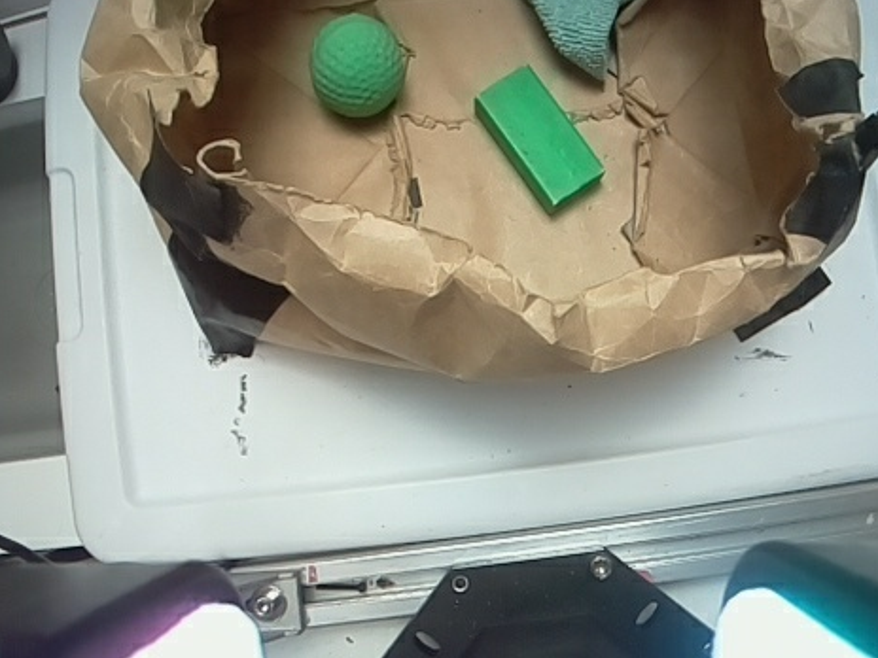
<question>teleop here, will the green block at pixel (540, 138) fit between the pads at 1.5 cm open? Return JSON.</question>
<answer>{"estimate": false}</answer>
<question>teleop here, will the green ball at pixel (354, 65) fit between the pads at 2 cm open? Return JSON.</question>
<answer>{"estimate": false}</answer>
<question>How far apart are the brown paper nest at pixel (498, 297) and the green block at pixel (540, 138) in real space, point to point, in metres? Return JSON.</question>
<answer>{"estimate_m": 0.142}</answer>
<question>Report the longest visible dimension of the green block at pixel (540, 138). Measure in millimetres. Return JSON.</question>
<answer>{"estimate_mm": 63}</answer>
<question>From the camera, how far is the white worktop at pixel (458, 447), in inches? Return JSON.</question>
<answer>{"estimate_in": 11.0}</answer>
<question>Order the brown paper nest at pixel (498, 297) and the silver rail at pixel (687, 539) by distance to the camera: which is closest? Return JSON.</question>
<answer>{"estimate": "brown paper nest"}</answer>
